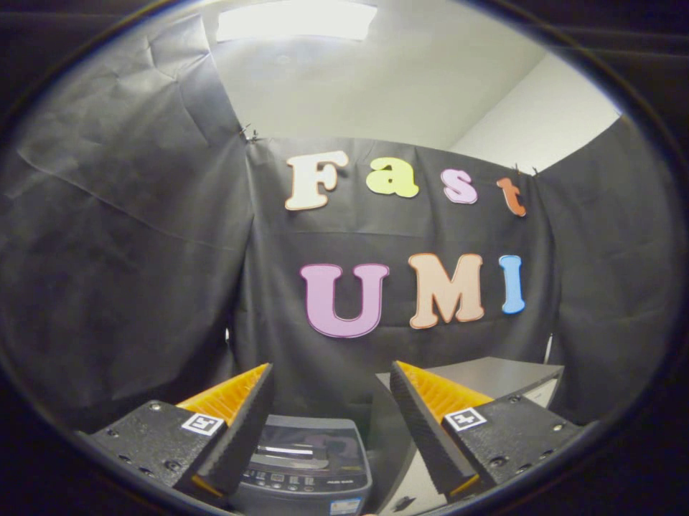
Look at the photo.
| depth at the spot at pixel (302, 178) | 79.4 cm |
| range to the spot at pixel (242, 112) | 137.2 cm |
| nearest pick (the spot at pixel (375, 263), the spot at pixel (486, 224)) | the spot at pixel (375, 263) |
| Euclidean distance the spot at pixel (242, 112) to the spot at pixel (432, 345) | 207.1 cm |
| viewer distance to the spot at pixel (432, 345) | 65.6 cm |
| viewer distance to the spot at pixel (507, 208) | 90.0 cm |
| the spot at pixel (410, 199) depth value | 82.2 cm |
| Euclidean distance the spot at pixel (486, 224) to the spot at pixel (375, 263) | 53.5 cm |
